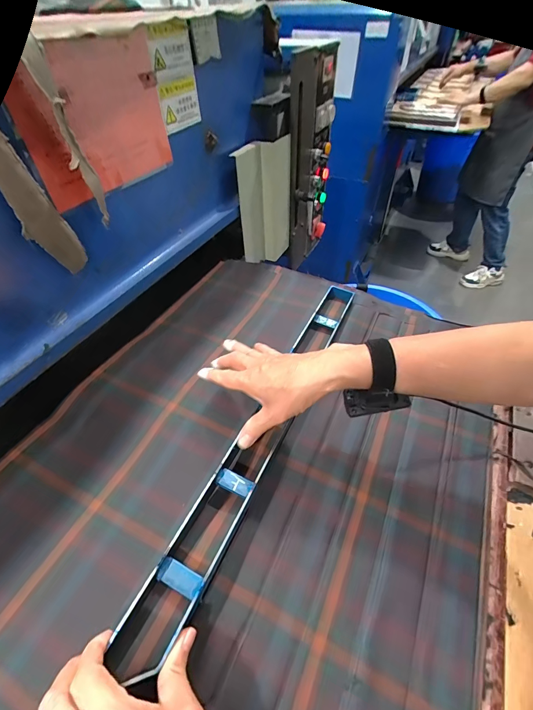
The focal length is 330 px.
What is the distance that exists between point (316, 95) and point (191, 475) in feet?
2.604

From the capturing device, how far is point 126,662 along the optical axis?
27.2 cm

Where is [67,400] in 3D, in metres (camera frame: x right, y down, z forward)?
(-0.283, 0.065, 0.476)

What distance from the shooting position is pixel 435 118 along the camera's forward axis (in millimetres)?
1534

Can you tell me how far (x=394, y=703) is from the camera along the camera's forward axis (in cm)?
27.8

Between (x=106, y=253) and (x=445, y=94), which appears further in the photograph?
(x=445, y=94)

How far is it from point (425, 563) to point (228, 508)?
0.215 metres

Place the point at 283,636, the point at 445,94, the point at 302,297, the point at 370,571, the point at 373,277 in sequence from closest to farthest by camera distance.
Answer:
the point at 283,636 → the point at 370,571 → the point at 302,297 → the point at 445,94 → the point at 373,277

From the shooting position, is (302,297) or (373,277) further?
(373,277)

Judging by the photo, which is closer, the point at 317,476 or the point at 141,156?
the point at 317,476

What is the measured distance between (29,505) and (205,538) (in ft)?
0.711

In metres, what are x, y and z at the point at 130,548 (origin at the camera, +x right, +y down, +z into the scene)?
(-0.145, 0.206, 0.355)

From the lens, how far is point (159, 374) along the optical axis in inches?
19.94

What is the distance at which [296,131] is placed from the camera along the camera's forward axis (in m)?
0.718

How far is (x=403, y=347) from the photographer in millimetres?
325

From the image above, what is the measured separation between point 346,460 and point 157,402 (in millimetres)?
265

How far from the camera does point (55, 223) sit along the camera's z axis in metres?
0.371

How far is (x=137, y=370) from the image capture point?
1.675 ft

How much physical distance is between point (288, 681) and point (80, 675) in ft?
0.558

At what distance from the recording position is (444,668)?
29.6 cm

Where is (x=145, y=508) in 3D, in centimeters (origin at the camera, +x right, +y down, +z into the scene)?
(-13.8, 17.5, 38.3)

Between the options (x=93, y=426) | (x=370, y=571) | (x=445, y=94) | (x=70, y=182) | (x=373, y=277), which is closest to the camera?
(x=370, y=571)

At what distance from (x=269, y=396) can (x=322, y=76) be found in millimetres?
767
